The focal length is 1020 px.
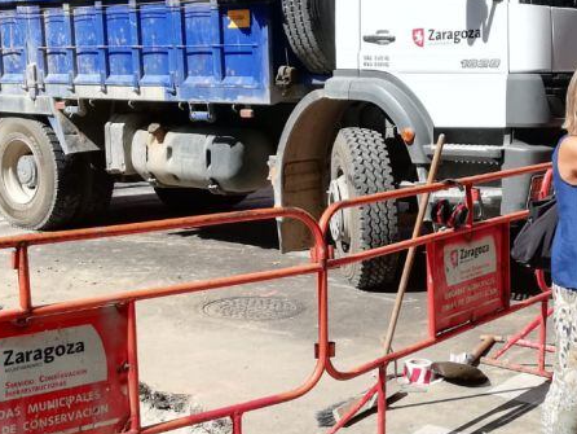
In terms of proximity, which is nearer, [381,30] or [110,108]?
[381,30]

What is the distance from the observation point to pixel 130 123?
10.7 meters

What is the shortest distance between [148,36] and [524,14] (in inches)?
167

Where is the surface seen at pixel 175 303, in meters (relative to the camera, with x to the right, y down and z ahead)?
(-0.83, 0.64, 7.79)

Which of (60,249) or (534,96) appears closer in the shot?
(534,96)

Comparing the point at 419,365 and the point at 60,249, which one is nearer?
the point at 419,365

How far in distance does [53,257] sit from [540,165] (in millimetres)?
5294

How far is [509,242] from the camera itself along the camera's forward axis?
5.76 m

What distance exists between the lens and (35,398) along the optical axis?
3736 mm

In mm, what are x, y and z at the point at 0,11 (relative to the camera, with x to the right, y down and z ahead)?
(-3146, -2274, 11734)

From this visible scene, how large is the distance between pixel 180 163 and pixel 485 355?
4.59m

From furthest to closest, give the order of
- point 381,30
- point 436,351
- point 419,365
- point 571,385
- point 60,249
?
point 60,249 → point 381,30 → point 436,351 → point 419,365 → point 571,385

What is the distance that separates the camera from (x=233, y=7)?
8780mm

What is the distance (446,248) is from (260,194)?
918 cm

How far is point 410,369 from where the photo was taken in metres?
5.15

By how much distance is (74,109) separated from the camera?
35.9 feet

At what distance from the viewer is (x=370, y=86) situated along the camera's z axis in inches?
299

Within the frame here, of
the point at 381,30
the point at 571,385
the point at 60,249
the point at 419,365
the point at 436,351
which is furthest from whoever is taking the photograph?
the point at 60,249

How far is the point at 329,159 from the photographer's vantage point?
27.9ft

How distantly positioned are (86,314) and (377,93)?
412cm

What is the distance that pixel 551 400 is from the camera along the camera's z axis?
3876mm

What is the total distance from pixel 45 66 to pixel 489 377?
6965 millimetres

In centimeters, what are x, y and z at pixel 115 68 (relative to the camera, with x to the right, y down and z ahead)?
(-167, -146, 1028)
